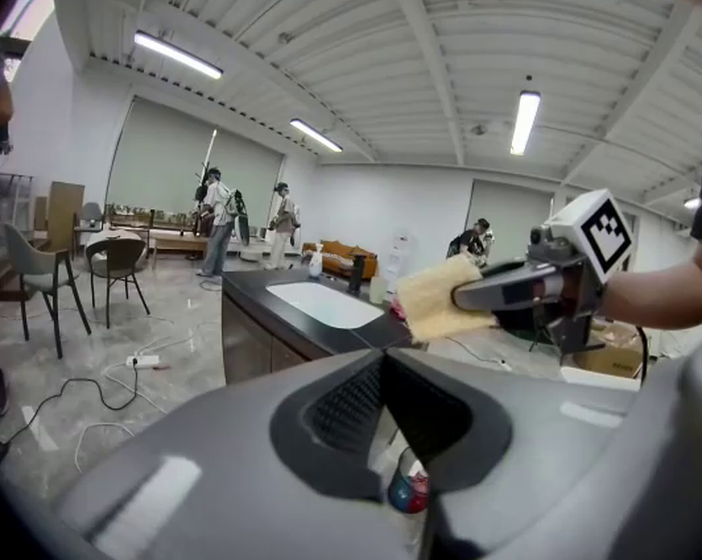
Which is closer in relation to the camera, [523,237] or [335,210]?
[523,237]

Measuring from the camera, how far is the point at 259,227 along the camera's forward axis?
4.59 meters

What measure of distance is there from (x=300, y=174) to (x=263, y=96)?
2.28m

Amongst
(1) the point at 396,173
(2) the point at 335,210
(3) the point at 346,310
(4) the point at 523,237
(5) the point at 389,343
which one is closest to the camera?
(5) the point at 389,343

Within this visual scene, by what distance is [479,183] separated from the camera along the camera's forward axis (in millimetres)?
2947

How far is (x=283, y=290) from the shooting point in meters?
0.79

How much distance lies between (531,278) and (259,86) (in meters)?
3.81

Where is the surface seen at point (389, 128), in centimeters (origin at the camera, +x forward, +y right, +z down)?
(267.2, 58.5, -251.3)

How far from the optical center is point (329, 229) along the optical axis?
4.79 m

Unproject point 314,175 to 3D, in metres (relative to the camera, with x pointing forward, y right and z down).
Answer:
(4.933, -1.047, -2.794)

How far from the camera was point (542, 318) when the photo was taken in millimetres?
167

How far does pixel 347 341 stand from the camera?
0.51 meters

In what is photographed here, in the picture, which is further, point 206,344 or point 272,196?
point 272,196

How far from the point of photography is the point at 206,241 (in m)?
3.05

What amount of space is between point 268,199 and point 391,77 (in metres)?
3.83

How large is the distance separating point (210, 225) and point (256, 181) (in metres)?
1.61

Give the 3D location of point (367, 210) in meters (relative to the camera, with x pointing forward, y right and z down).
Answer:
(4.195, 0.347, -1.550)

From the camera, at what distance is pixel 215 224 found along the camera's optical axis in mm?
2510

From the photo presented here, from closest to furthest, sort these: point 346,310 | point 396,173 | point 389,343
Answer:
point 389,343, point 346,310, point 396,173

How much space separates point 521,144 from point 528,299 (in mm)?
2767

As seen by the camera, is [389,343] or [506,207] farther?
[506,207]

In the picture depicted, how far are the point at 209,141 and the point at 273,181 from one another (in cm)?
170.0

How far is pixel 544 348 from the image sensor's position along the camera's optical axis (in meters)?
1.93
